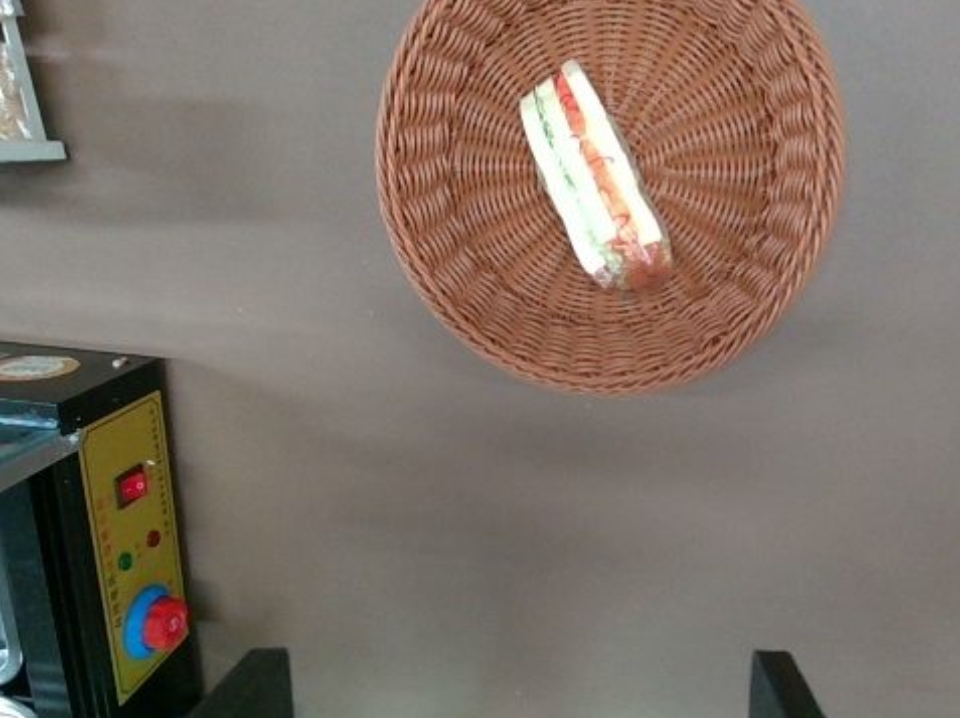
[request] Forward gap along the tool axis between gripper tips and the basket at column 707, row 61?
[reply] Around 0.379m.
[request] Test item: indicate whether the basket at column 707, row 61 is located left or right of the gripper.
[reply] Right.
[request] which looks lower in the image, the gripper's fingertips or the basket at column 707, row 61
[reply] The gripper's fingertips.
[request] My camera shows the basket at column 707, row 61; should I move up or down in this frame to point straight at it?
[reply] Up.
